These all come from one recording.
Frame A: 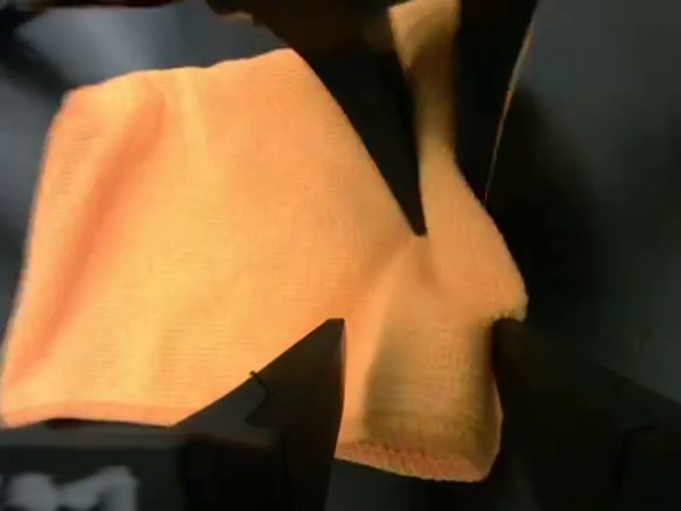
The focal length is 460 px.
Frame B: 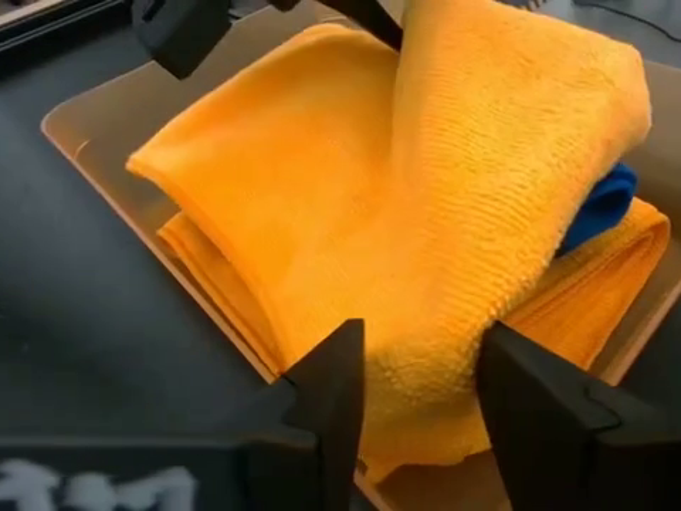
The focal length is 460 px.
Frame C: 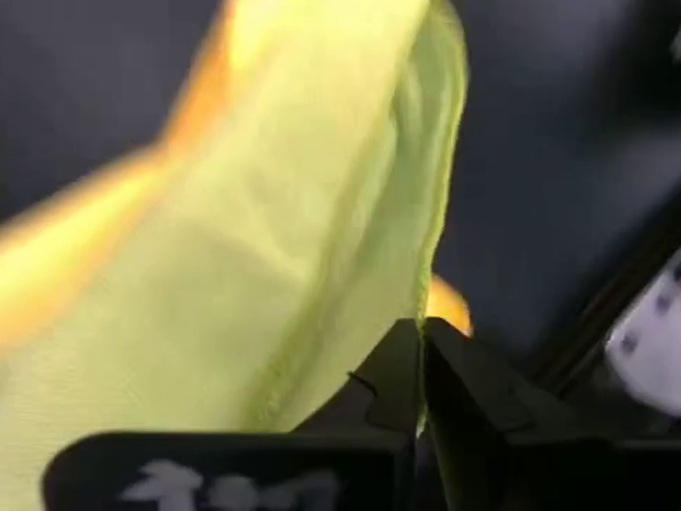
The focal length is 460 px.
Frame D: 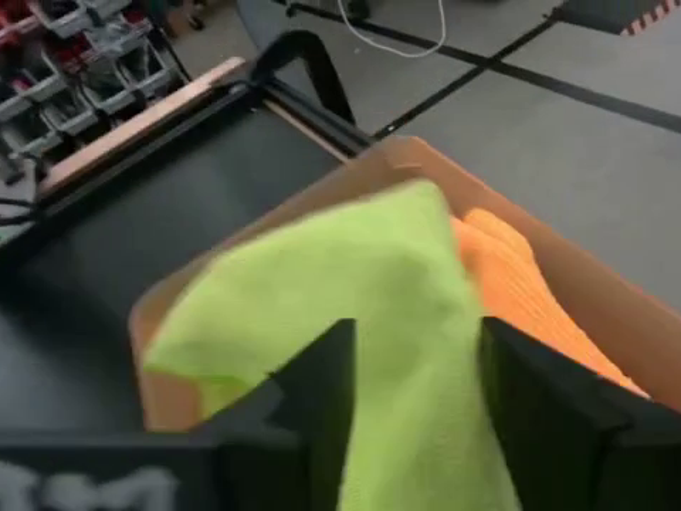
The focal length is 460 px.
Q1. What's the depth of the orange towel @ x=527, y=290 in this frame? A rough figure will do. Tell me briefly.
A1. Close to 144 mm.

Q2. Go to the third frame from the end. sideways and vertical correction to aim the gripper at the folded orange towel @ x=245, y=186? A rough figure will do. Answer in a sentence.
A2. Move the gripper 62 mm to the left and 18 mm up.

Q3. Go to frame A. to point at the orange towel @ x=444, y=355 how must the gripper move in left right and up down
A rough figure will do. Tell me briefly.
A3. Roughly 7 mm to the right and 8 mm down.

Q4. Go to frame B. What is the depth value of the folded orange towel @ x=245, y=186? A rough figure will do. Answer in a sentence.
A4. That's 184 mm.

